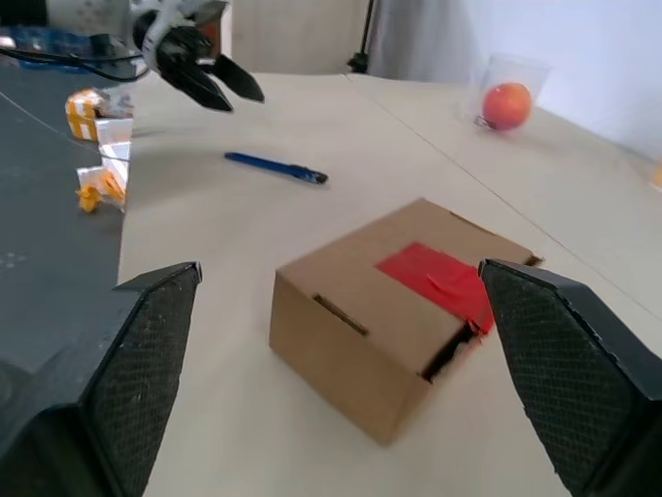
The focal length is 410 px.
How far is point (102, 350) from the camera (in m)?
0.061
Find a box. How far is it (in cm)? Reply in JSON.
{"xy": [368, 342], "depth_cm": 17.5}
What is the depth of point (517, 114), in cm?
61.9
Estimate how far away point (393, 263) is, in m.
0.224
